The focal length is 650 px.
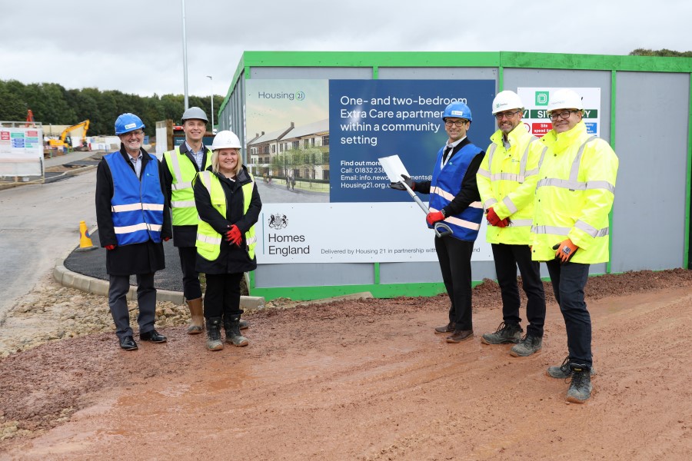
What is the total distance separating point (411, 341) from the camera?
6070 millimetres

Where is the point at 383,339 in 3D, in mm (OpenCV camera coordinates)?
(355, 1037, 6203)

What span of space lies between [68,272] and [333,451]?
8089 millimetres

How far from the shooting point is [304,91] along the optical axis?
25.9ft

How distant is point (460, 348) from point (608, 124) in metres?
4.43

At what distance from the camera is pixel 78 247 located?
13.3 meters

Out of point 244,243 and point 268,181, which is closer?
point 244,243

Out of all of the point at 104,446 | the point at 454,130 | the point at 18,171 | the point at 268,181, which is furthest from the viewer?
the point at 18,171

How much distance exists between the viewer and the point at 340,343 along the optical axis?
6105mm

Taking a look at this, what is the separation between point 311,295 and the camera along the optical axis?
821 cm

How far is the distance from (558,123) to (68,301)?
7.41 m

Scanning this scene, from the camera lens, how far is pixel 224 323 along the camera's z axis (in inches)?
244

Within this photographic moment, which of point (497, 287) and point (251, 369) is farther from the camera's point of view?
point (497, 287)

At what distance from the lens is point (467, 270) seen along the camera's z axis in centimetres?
587

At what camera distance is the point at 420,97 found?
806 cm

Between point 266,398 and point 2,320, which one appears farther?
point 2,320

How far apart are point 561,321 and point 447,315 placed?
1.22m

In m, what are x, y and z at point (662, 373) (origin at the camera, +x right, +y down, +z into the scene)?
(2.39, 1.09, 4.93)

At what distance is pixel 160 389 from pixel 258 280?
10.6ft

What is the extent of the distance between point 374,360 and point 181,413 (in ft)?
5.73

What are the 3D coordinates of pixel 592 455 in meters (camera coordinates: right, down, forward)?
(1.40, 1.27, 3.69)

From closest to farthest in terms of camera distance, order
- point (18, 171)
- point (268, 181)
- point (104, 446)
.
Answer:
1. point (104, 446)
2. point (268, 181)
3. point (18, 171)

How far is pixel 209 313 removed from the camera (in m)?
6.00
